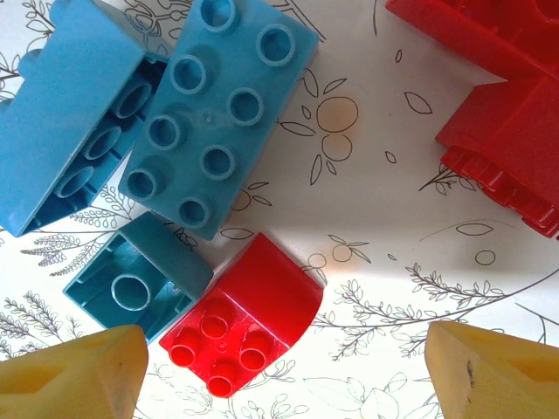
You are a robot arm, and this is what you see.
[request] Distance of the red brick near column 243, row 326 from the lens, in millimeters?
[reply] 109 millimeters
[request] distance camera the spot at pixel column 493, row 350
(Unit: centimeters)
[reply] 7.2 centimeters
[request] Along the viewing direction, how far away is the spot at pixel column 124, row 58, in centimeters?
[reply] 7.6 centimeters
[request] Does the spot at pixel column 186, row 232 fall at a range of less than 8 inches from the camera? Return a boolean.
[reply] True
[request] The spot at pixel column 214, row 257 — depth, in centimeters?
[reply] 12.3 centimeters
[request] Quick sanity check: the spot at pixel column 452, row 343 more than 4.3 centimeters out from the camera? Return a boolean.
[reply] True
